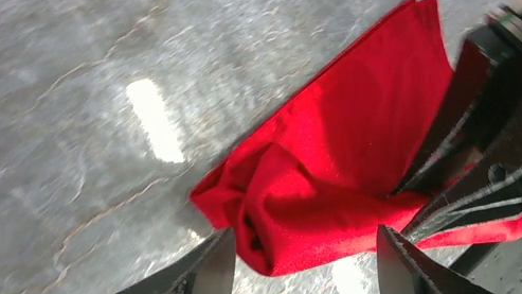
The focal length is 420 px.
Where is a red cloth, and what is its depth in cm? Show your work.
Position in the image: (302, 190)
Endpoints: (302, 88), (415, 214)
Size in the image = √((415 - 302)² + (214 - 88)²) = 169 px
True size ≈ 9.0 cm
Distance from the camera = focal length × true size / size in the image = 420 × 9.0 / 169 = 22.4 cm
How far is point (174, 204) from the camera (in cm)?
17.9
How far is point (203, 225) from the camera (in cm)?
18.9
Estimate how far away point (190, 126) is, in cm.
17.7
